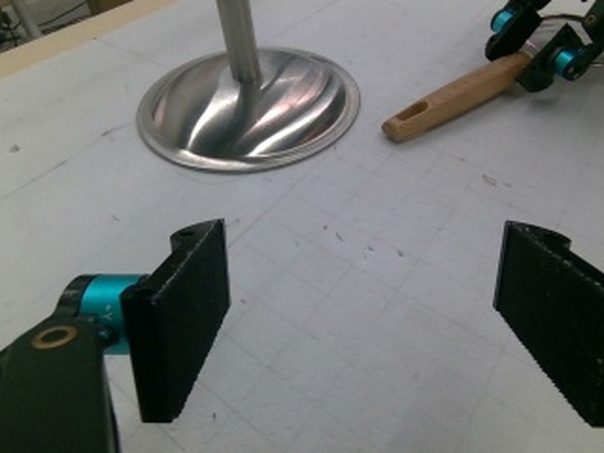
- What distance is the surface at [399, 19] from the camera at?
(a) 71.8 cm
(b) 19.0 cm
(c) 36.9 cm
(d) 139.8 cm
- (c) 36.9 cm
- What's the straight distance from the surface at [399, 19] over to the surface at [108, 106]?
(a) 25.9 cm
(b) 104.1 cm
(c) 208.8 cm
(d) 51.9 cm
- (a) 25.9 cm
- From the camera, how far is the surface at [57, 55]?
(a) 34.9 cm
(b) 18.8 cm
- (a) 34.9 cm
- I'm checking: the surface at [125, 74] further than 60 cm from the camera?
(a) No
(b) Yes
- (a) No
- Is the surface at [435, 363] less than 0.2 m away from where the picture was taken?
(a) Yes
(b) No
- (a) Yes
